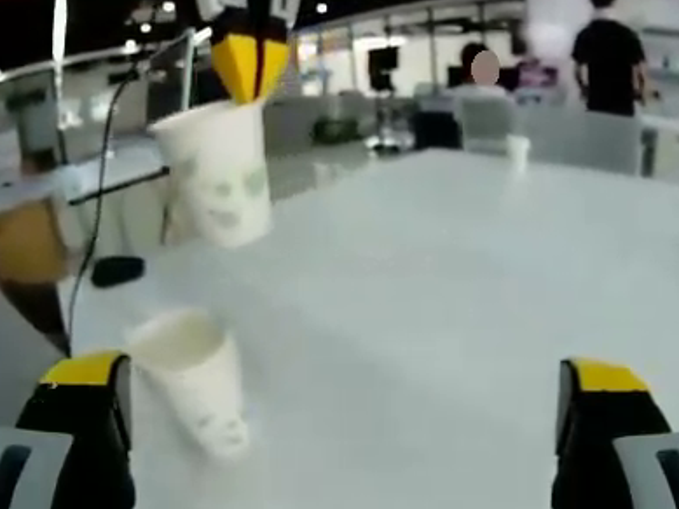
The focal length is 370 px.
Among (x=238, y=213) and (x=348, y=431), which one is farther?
(x=348, y=431)

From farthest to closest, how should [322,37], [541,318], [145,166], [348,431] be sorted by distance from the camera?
1. [322,37]
2. [145,166]
3. [541,318]
4. [348,431]

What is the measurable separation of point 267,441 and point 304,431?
0.103 ft

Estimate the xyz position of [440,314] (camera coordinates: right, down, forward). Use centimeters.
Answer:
(11.5, 7.1, 41.3)

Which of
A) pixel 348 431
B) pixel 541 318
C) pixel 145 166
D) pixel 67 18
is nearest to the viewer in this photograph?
pixel 348 431

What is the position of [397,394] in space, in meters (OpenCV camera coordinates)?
(0.050, 0.126, 0.311)

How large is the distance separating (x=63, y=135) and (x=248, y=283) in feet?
19.075

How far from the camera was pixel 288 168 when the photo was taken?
15.050ft

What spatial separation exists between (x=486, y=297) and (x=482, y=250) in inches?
5.19

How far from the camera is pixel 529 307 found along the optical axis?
39.5cm

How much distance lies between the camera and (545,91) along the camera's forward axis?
248.7 cm

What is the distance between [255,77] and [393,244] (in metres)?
0.412

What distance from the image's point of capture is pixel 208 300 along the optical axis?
0.478 metres

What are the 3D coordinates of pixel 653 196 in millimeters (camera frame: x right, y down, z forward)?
(758, -105, 649)

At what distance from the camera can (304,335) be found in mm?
401

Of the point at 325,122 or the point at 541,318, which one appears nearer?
the point at 541,318

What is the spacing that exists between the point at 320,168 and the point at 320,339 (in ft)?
13.854

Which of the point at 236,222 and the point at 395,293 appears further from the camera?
the point at 395,293

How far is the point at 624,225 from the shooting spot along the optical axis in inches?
21.31

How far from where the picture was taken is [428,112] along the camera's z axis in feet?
14.619

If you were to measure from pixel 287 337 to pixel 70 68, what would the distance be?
6.091 metres

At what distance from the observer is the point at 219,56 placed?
0.671 feet

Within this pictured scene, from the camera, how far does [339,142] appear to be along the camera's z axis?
5.648 meters
